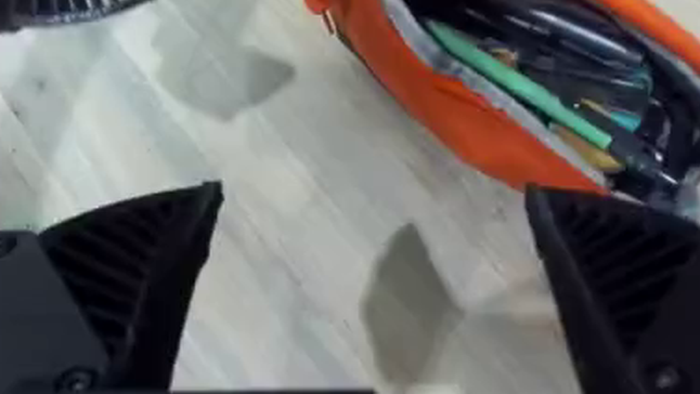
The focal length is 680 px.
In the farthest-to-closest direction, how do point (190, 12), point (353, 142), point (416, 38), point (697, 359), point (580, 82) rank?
point (190, 12)
point (353, 142)
point (580, 82)
point (416, 38)
point (697, 359)

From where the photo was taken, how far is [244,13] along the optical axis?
1.421 ft

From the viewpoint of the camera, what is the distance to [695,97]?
0.288 m

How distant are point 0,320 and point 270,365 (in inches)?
11.65

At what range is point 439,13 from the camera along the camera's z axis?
0.350 metres

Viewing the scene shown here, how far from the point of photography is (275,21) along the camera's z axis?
1.397ft

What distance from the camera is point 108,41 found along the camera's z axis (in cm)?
46.5

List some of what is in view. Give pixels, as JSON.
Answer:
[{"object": "pen", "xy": [518, 88]}]

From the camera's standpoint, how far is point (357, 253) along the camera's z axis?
0.399 m

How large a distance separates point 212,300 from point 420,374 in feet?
0.445

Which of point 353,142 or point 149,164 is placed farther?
point 149,164

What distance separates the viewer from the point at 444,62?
301mm

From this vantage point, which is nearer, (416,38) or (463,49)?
(416,38)

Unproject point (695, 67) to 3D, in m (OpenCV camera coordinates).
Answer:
(0.137, -0.051, 0.262)

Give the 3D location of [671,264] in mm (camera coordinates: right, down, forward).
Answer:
(68, 14, 143)

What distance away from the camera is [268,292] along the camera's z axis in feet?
1.363

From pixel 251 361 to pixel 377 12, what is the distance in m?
0.224

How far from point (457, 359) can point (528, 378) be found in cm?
3.8
